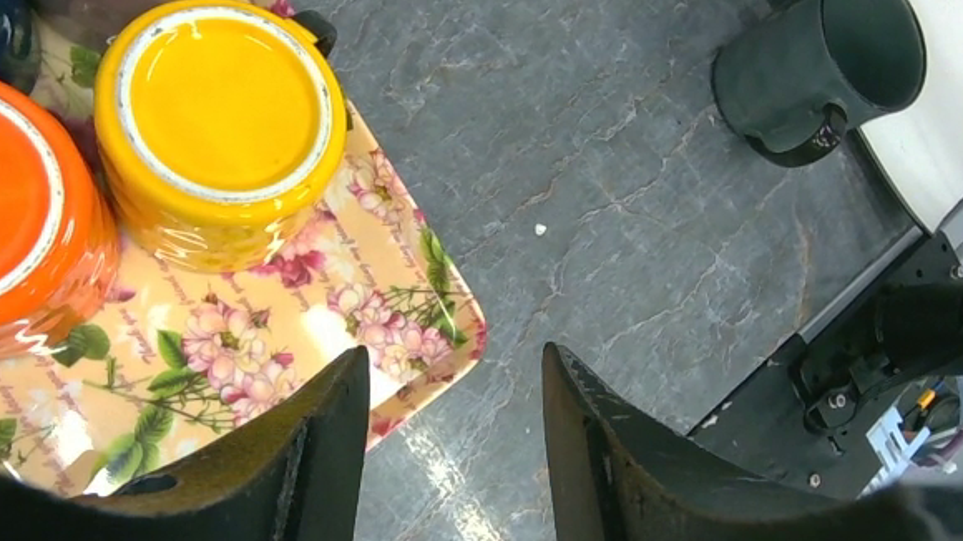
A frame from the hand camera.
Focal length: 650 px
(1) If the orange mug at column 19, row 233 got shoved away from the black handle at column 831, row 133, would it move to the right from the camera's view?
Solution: No.
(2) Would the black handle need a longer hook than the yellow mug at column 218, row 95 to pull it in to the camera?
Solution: Yes.
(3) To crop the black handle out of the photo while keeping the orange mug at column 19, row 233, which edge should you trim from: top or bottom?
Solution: Top.
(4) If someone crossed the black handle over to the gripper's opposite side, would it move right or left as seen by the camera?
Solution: Left.
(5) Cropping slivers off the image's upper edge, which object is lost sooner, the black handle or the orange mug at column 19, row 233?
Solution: The black handle.
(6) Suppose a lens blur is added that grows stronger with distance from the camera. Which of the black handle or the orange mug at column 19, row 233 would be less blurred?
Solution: The orange mug.
